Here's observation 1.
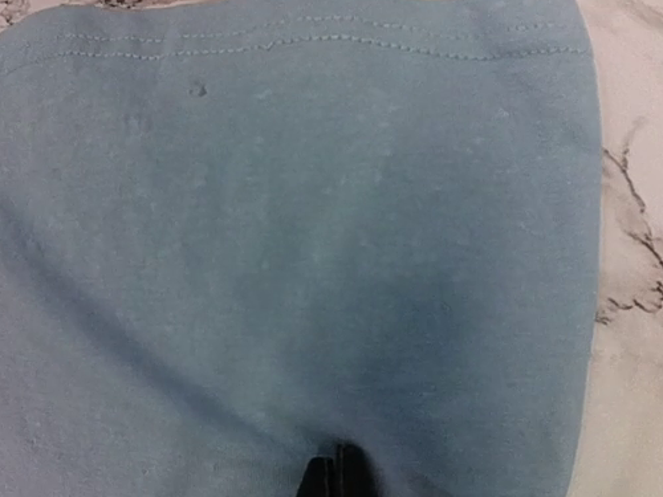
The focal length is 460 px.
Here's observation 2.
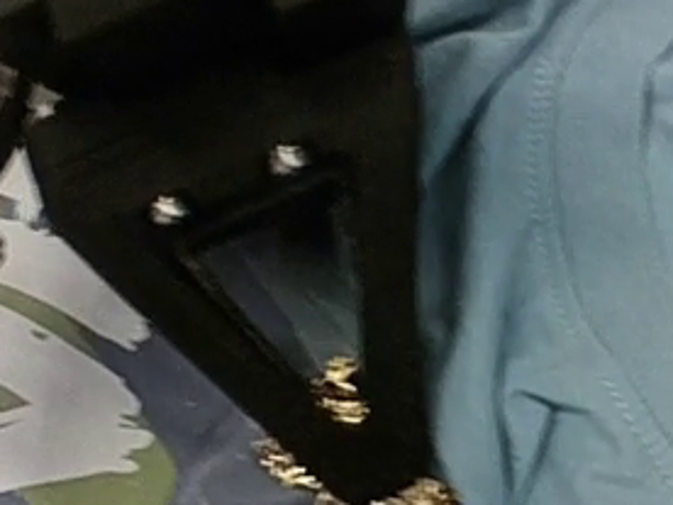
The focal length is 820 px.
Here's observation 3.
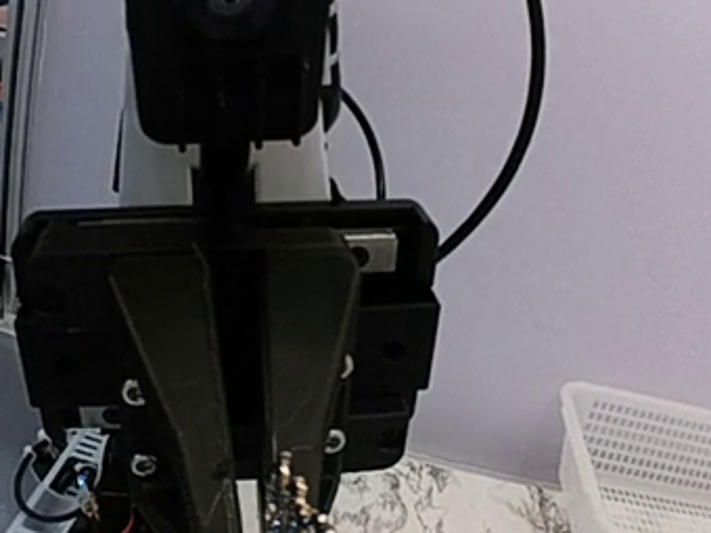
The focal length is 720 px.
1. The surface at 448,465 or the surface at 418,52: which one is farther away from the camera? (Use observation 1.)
The surface at 418,52
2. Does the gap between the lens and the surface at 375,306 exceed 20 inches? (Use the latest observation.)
No
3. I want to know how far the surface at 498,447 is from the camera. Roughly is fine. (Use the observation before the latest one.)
6 inches
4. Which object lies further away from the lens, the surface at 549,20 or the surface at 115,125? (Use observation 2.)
The surface at 549,20
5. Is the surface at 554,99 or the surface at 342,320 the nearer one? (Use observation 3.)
The surface at 342,320
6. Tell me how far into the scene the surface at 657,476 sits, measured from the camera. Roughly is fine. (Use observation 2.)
5 inches
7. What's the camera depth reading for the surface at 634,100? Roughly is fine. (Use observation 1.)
4 inches
